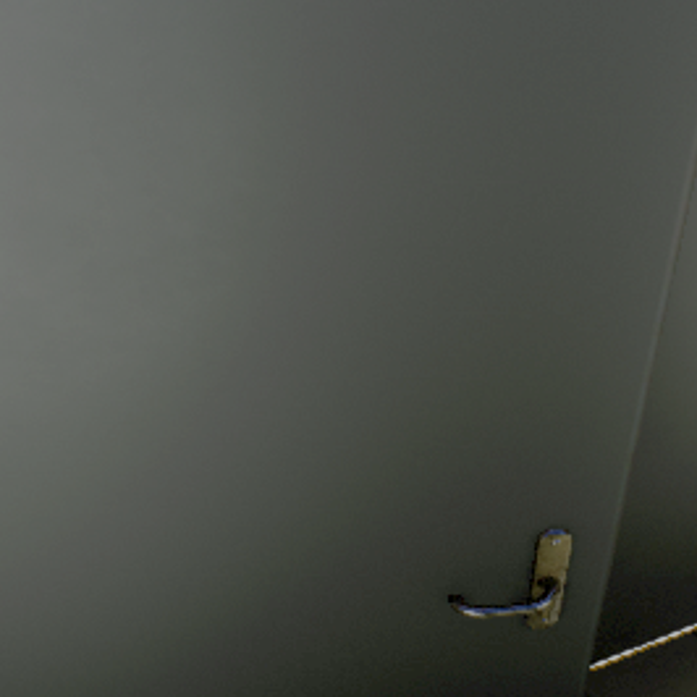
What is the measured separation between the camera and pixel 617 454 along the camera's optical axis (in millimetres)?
1319

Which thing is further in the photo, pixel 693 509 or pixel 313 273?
pixel 693 509

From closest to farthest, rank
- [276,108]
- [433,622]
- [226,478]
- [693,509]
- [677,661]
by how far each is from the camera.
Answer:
[276,108]
[226,478]
[433,622]
[693,509]
[677,661]

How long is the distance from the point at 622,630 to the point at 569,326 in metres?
1.57

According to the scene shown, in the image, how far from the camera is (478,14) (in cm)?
103

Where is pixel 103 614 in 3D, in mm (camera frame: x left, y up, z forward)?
(377, -428, 1363)

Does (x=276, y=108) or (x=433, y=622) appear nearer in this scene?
(x=276, y=108)

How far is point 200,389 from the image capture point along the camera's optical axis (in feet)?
3.96

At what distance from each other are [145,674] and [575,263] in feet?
3.19

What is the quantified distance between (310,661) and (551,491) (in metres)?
0.53

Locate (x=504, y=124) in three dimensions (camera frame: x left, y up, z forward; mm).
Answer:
(-201, 269, 1086)

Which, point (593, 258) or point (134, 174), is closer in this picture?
point (134, 174)

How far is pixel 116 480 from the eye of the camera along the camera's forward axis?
1.26 meters

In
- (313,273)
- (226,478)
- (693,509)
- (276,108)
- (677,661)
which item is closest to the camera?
(276,108)

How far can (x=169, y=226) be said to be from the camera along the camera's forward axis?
3.65 feet

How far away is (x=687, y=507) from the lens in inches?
88.3

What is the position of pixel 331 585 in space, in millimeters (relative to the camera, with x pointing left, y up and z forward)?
(26, -400, 1382)

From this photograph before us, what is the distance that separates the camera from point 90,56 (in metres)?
1.03

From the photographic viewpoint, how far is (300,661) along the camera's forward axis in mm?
1451

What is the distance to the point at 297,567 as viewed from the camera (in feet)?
4.46

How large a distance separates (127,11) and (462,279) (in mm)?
477

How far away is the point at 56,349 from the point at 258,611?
1.72ft

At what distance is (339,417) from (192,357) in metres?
0.21
